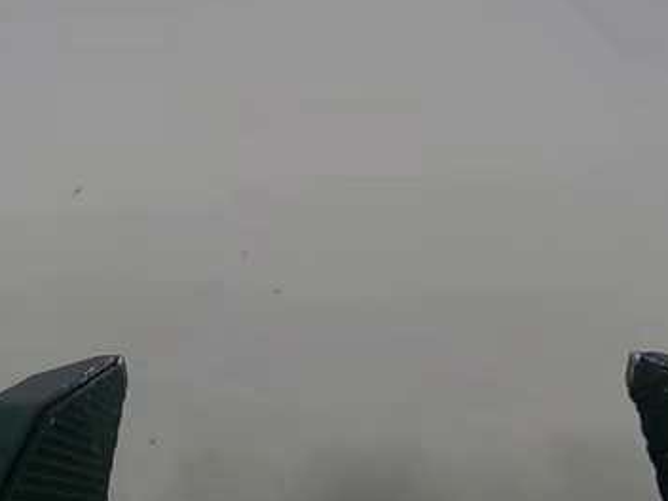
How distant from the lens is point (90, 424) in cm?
8.7

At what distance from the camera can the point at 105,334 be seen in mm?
169

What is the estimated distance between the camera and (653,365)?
0.099m

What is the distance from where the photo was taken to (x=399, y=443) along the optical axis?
0.144 m

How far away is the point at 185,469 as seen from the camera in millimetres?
140

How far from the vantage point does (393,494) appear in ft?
0.452

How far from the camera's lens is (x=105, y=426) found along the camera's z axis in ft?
0.305

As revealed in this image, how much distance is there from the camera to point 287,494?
0.448ft
